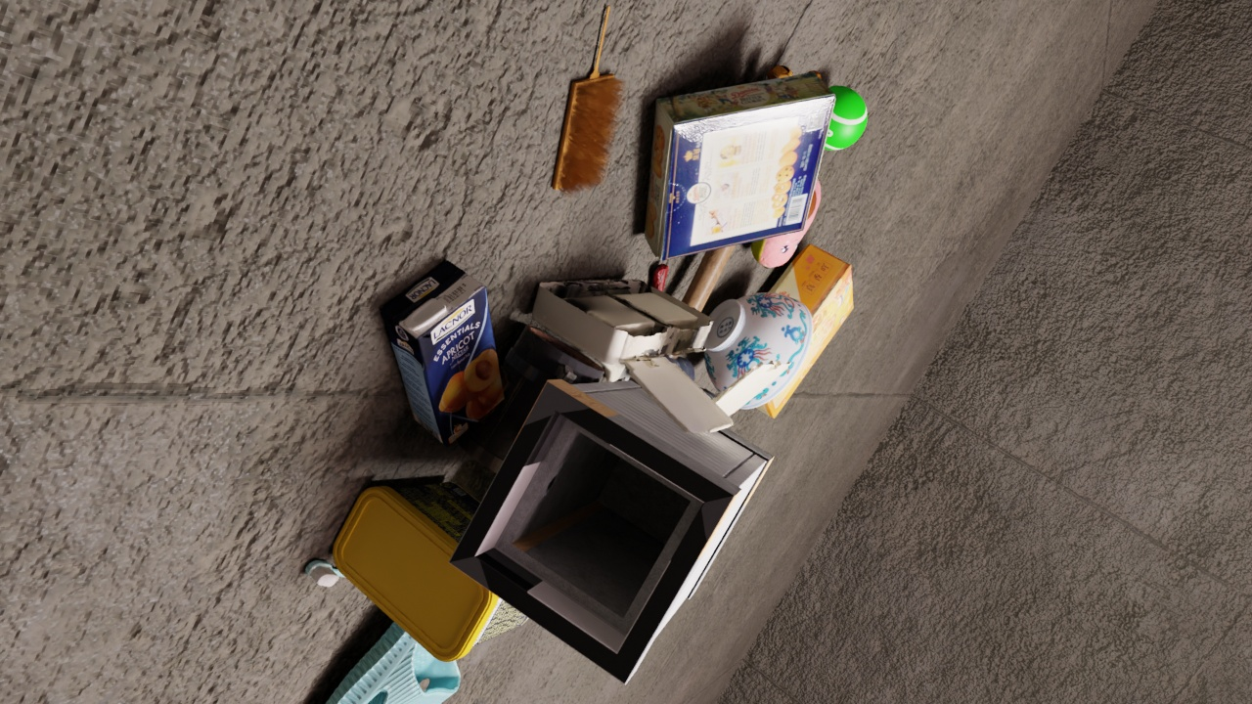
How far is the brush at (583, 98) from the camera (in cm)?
63.2
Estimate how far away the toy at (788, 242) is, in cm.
99.8
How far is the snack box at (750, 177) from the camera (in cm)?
76.2
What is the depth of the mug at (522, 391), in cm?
71.1
